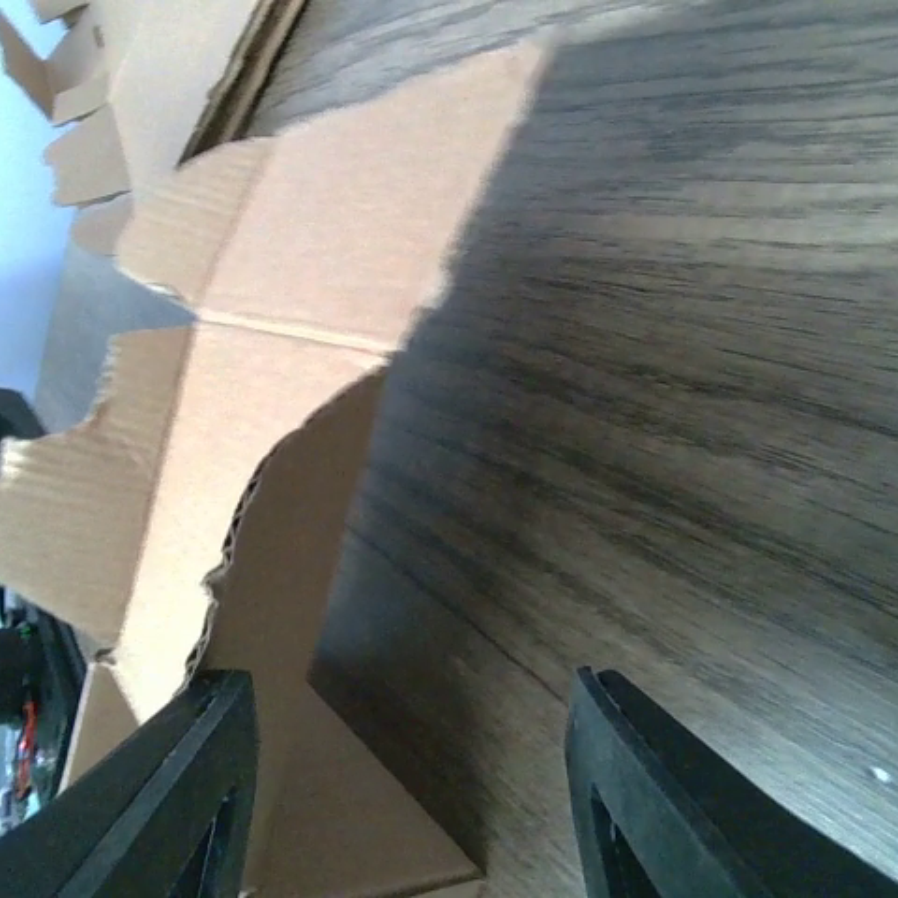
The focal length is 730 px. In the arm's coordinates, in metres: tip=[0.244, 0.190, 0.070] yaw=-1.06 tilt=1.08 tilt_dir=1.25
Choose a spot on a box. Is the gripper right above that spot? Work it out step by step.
Box: pixel (305, 242)
Spot straight below the gripper: (679, 697)
Offset right in the picture ≈ -0.047 m
Offset up in the picture ≈ 0.095 m
Picture right, in the arm's axes = (cos(yaw), sin(yaw)) = (cos(-1.06), sin(-1.06)) = (0.489, -0.872)
Picture up, in the arm's axes = (-sin(yaw), cos(yaw)) = (0.872, 0.489)
Move = offset right * picture right + offset up * picture up = -0.047 * (0.489, -0.872) + 0.095 * (0.872, 0.489) = (0.060, 0.087) m
Goal = tip + move = (0.244, 0.190) + (0.060, 0.087) = (0.304, 0.277) m
Distance to move = sqrt(0.060^2 + 0.087^2) = 0.106 m
Lined up (within 0.02 m)? 0.106 >= 0.02, so no
